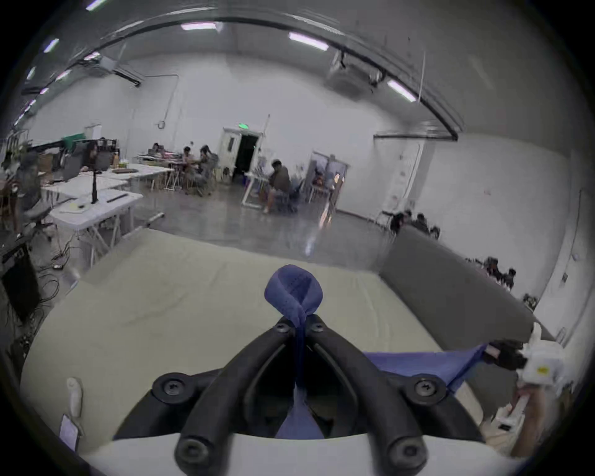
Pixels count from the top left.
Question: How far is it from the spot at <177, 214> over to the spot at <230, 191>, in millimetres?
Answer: 2799

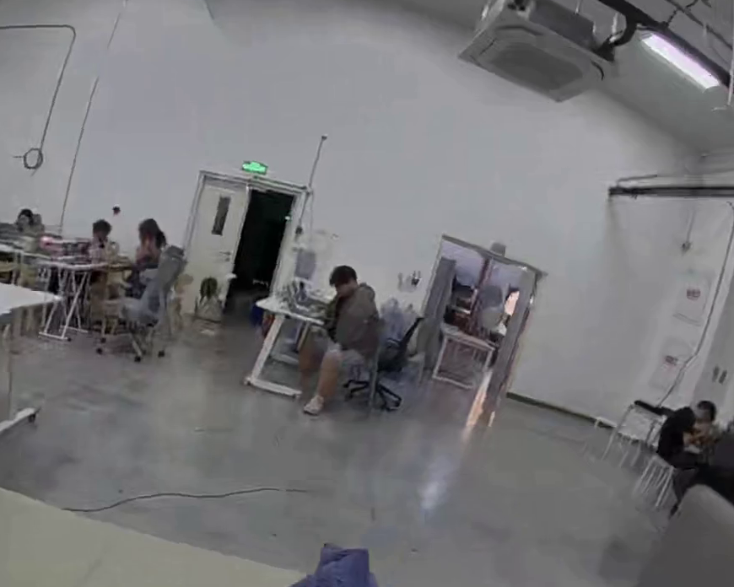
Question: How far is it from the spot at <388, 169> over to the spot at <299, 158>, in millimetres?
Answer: 1221

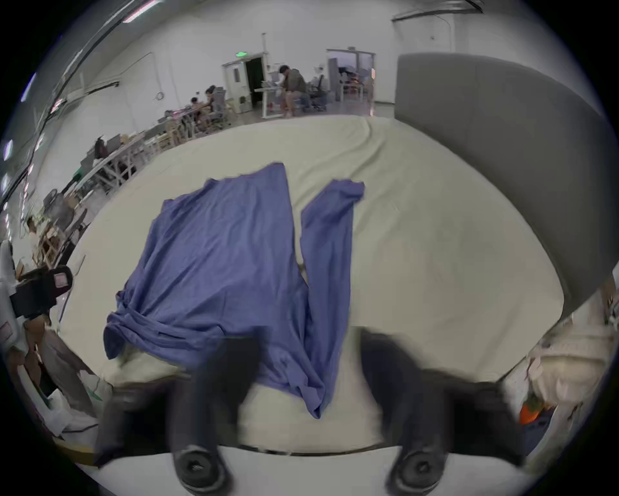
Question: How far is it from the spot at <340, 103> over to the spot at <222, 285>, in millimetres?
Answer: 6547

